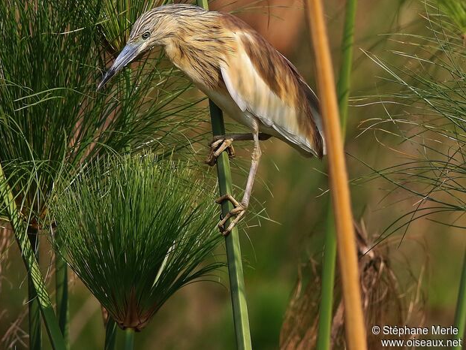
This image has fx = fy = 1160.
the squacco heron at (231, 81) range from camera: 1.2 m
